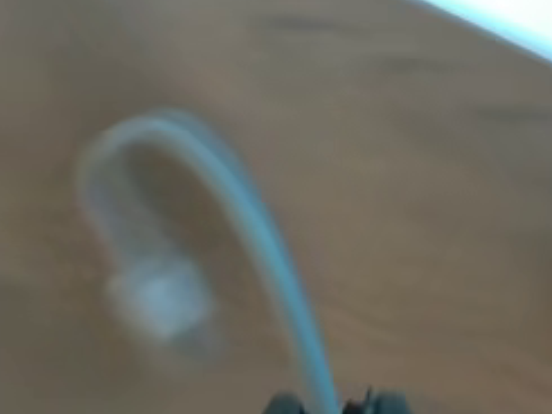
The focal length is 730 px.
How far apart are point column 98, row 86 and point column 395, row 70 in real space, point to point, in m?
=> 0.238
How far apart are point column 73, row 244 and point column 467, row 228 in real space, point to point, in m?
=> 0.287
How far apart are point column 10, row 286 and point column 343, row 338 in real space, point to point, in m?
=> 0.201
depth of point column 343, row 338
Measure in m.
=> 0.471
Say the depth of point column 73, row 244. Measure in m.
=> 0.428
